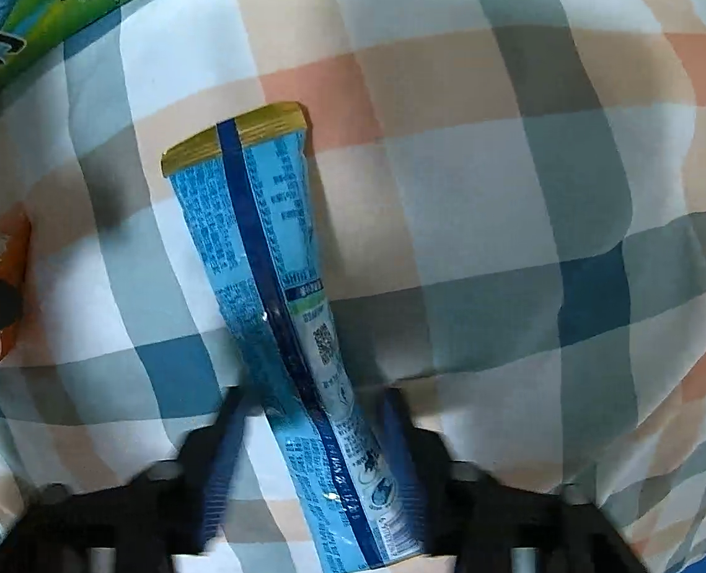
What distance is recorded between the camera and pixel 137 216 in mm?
99

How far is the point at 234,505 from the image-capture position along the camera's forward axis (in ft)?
0.403

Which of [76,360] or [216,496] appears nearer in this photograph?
[216,496]

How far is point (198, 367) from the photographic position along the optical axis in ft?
0.358

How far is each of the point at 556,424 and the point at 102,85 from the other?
0.596 feet

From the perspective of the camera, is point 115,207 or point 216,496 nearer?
point 216,496

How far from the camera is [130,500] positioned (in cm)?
6.1

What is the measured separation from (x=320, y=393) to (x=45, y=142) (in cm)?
12.4

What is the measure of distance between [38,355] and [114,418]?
0.042 m

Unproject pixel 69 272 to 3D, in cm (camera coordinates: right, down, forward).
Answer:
(-9.5, -0.5, 10.3)

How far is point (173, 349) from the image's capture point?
108 millimetres

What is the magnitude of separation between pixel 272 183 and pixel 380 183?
0.091 feet

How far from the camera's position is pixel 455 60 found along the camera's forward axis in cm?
8.6

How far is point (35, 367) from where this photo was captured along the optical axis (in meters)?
0.112

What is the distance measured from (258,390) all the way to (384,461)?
43 mm

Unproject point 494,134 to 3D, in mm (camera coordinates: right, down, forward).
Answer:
(38, -40, 91)

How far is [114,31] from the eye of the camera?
0.085 metres

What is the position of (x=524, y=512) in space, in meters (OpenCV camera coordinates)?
(0.039, 0.048, 0.066)

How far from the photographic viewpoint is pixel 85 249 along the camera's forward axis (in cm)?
10.1

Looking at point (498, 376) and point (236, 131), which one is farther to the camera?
point (498, 376)

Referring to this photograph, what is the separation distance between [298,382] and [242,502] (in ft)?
0.224
